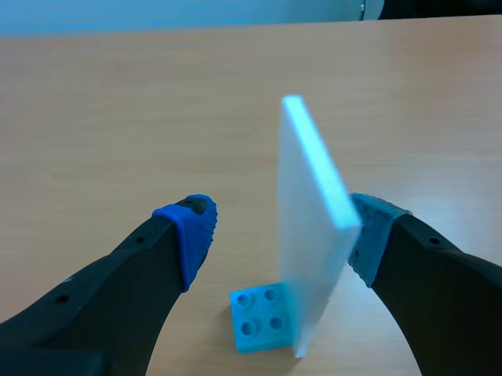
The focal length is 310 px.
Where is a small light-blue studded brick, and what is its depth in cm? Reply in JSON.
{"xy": [259, 317], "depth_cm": 17.0}
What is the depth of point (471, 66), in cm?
34.8
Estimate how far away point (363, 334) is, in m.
0.183
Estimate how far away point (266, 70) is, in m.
0.357
